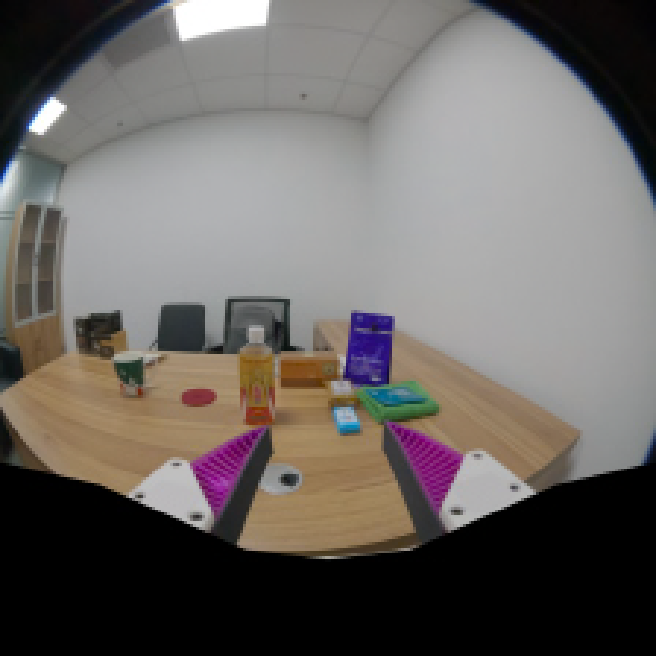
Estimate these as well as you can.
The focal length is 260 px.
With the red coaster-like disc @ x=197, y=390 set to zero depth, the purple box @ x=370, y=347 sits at 10 centimeters.
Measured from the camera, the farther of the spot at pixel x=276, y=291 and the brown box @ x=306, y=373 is the spot at pixel x=276, y=291.
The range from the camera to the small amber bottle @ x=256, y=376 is 44 centimeters.
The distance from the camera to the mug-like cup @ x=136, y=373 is 46 centimeters.
